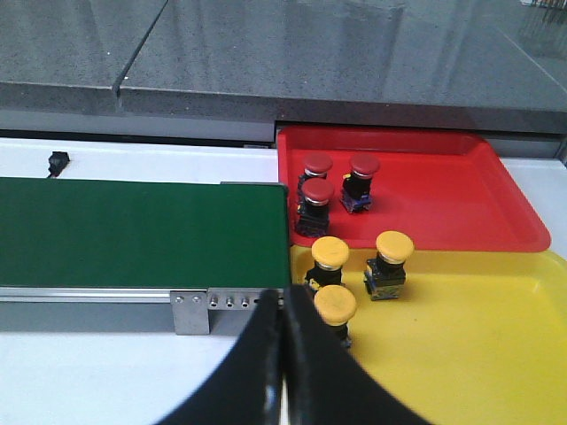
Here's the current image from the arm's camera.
Determine the physical width of the red button @ [317, 189]. Report lengths in millimeters. 36 mm
The yellow button @ [335, 301] vs the red button @ [317, 189], which is nearer the lens? the yellow button
